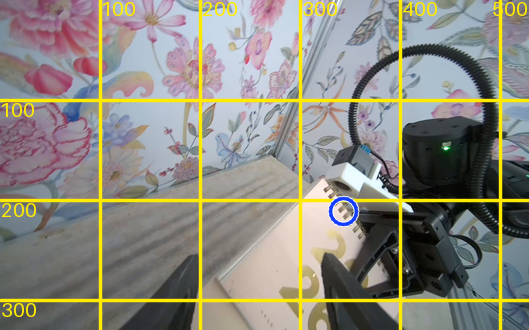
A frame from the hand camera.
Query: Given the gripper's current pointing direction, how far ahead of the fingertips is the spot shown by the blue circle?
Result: approximately 8.3 centimeters
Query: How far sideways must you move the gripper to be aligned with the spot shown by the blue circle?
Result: right: 8.2 centimeters
